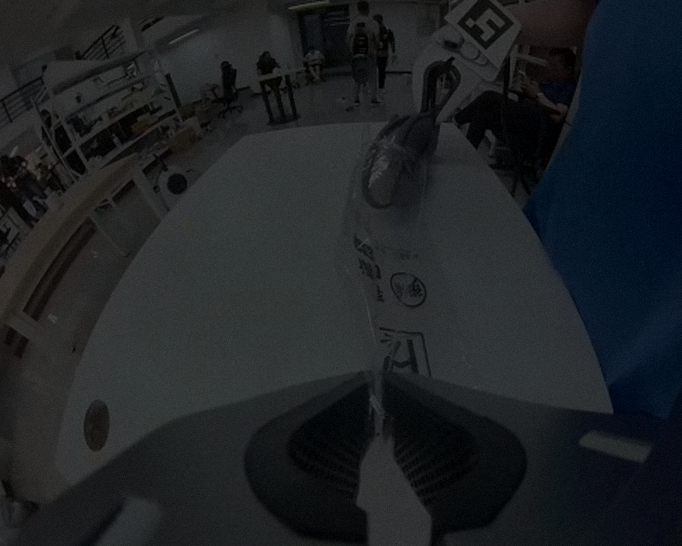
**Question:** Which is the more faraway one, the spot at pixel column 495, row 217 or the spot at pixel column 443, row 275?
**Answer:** The more distant is the spot at pixel column 495, row 217.

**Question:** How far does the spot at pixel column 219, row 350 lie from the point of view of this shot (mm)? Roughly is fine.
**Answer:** 202 millimeters.

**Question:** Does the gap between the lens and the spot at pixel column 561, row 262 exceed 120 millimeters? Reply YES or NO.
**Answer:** YES.

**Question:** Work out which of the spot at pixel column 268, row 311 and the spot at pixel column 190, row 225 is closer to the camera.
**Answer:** The spot at pixel column 268, row 311 is closer.

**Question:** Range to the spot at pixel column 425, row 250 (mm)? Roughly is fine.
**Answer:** Roughly 243 millimeters from the viewpoint.

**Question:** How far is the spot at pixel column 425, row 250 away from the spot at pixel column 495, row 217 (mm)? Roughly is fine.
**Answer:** roughly 130 millimeters

